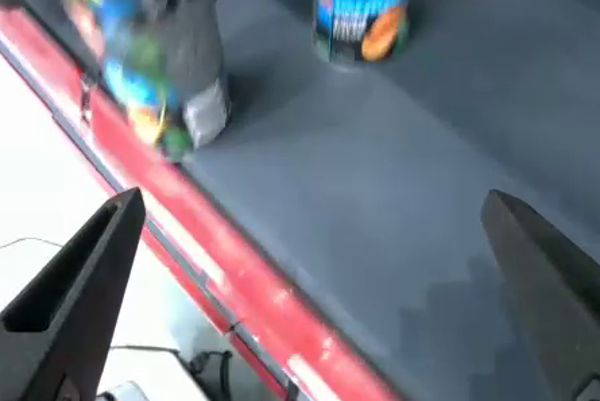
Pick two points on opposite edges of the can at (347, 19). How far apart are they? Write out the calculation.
Physical size ≈ 5.7 cm
Edges: (314, 19), (407, 19)
Apparent size = 407 - 314 = 93 px
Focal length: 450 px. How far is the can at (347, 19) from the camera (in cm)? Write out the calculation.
Depth = focal length · physical size / apparent size = 450 · 5.7 / 93 = 27.6 cm
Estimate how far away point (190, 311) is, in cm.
112.9
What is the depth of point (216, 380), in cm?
103.1
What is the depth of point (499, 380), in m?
0.215
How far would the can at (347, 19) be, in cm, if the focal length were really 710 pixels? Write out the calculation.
Depth = focal length · physical size / apparent size = 710 · 5.7 / 93 = 43.5 cm
